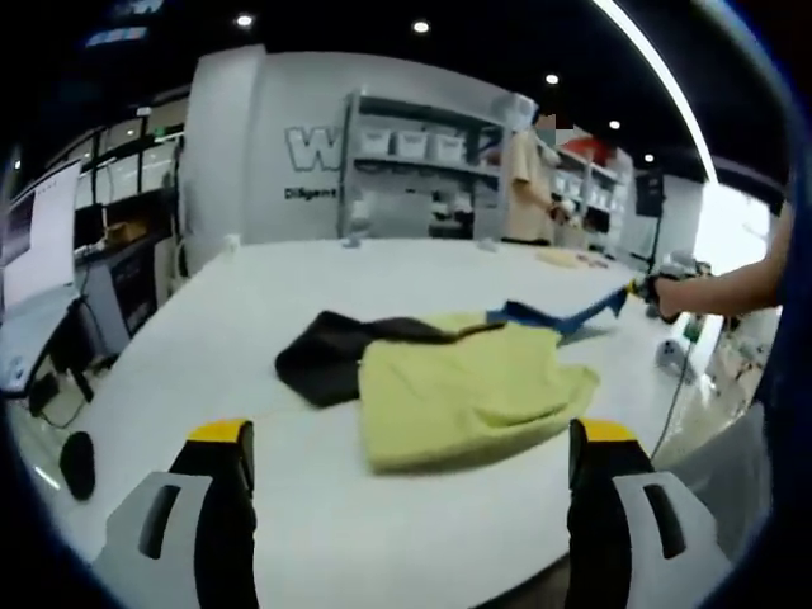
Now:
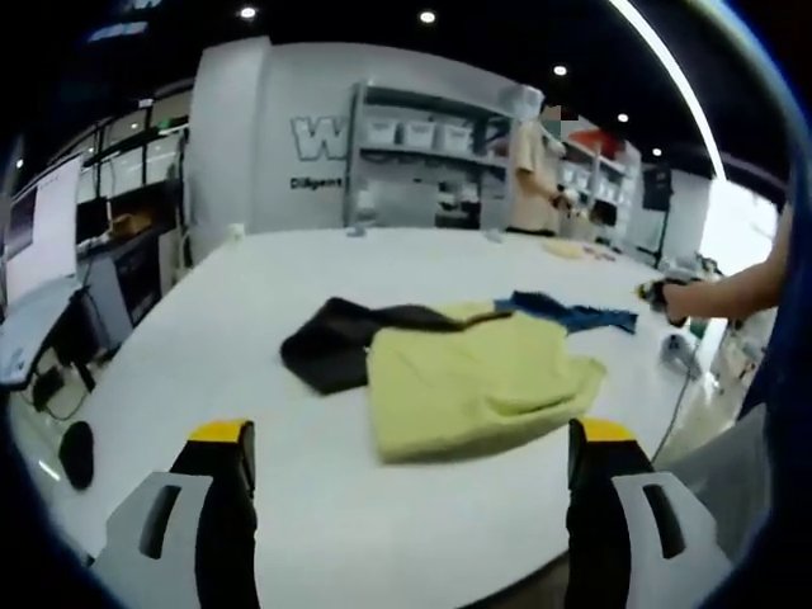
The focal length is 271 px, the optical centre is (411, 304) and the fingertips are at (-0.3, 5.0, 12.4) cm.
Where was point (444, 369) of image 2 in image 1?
[436, 381]
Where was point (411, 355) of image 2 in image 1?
[403, 368]
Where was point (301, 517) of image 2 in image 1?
[297, 527]
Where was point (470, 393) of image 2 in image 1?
[461, 405]
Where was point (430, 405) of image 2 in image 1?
[422, 417]
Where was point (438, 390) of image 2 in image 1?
[429, 402]
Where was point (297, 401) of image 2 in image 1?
[291, 414]
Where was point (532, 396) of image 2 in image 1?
[523, 407]
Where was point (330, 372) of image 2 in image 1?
[323, 385]
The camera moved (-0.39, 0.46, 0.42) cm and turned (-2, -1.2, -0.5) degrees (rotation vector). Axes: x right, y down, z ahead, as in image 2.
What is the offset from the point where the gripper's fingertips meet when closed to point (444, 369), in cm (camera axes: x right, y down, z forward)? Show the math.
Match in image 1: (436, 381)
Lens distortion: small
With the camera's turn undone = (436, 381) rotated by (2, 1.2, 0.5) degrees = (441, 371)
Disparity in x = 441 - 444 = -3 px, too small to triangulate
Depth by eye ≈ 33.7 cm
Right of the camera ≈ 4.2 cm
Down from the camera ≈ 8.3 cm
Offset = (right, down, depth) - fingertips = (4.2, 8.3, 33.7) - (-0.3, 5.0, 12.4) = (4.5, 3.3, 21.3) cm
If I closed now, would that point be between the fingertips? no
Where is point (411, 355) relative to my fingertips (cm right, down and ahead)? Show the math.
Match in image 1: (403, 368)
Lens distortion: small
With the camera's turn undone = (403, 368) rotated by (2, 1.2, 0.5) degrees = (408, 358)
Disparity in x = 408 - 411 = -3 px, too small to triangulate
Depth by eye ≈ 35.7 cm
Right of the camera ≈ 0.0 cm
Down from the camera ≈ 6.9 cm
Offset = (right, down, depth) - fingertips = (0.0, 6.9, 35.7) - (-0.3, 5.0, 12.4) = (0.3, 1.9, 23.3) cm
If I closed now, would that point be between the fingertips? no
